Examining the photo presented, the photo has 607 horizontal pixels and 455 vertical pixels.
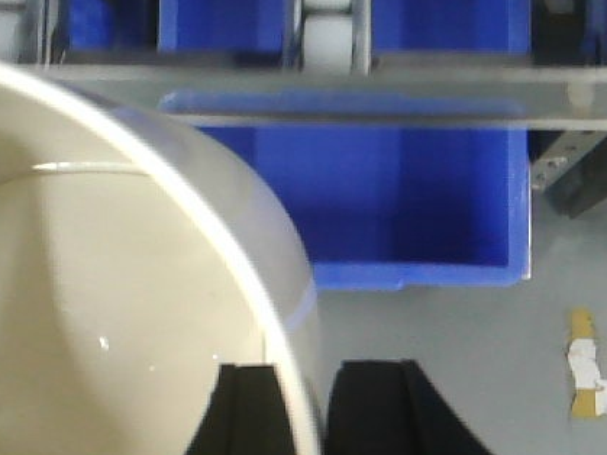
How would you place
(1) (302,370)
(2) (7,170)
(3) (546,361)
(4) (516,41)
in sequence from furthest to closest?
1. (3) (546,361)
2. (4) (516,41)
3. (2) (7,170)
4. (1) (302,370)

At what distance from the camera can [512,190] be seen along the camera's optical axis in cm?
67.9

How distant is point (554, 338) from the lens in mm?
999

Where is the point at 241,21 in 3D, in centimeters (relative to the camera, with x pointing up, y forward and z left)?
(23.8, 83.0, 7.2)

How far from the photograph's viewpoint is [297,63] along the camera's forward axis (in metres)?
0.328

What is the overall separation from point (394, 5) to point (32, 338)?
0.710 meters

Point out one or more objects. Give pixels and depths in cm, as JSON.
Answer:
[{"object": "white bin", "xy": [44, 331], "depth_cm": 18.1}]

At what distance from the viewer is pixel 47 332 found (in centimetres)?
18.1

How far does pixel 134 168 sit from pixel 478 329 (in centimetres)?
89.7

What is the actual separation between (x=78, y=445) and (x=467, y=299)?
886mm

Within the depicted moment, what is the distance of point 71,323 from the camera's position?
180mm

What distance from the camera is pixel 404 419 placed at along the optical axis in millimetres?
95

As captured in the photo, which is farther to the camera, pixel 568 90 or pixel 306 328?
pixel 568 90

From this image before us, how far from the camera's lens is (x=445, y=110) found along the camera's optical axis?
322 millimetres

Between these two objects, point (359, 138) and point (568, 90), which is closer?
point (568, 90)

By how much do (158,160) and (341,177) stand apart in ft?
2.369

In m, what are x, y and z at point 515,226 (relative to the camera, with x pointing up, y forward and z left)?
(0.001, 0.674, -0.198)

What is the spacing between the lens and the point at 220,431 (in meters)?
0.090
